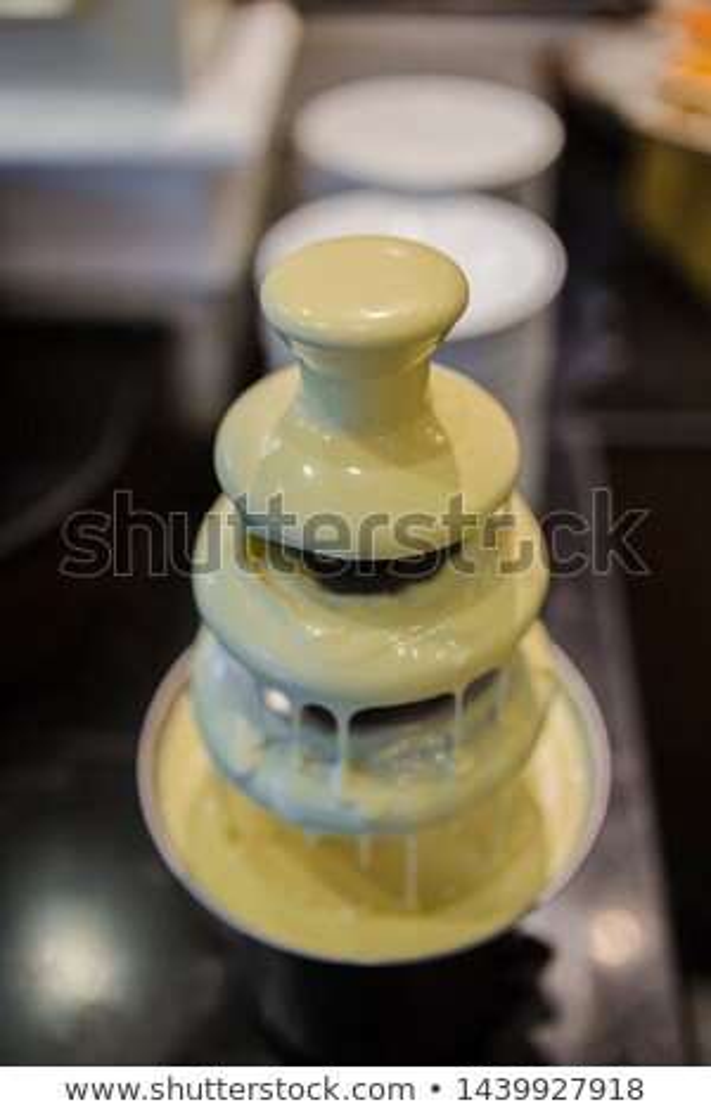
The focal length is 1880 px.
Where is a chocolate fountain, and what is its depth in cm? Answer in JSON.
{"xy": [368, 657], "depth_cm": 83.8}
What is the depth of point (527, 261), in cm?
122.6
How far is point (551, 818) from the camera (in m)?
0.976
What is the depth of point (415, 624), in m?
0.845
